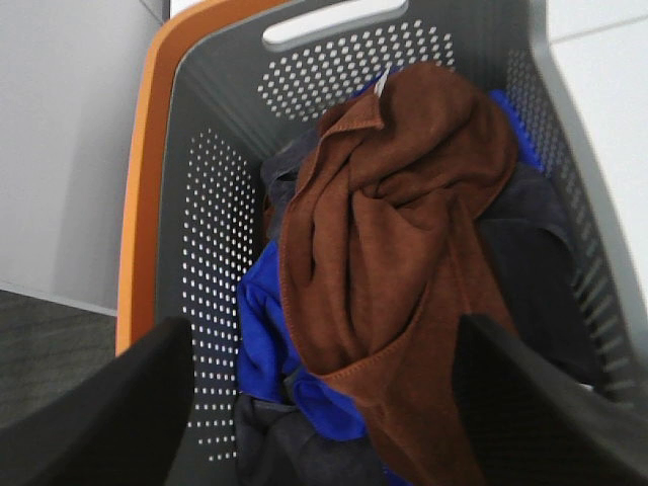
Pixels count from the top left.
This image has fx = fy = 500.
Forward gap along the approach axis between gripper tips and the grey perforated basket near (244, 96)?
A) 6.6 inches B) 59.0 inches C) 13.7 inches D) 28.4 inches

C)

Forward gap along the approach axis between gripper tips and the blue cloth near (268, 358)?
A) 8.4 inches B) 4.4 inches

A)

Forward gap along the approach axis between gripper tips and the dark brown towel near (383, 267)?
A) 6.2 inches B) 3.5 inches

A)

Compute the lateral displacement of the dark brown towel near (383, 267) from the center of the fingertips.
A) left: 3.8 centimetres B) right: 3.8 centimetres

B)

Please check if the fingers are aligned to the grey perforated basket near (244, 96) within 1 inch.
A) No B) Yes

A)

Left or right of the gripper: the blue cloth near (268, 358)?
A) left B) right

A)

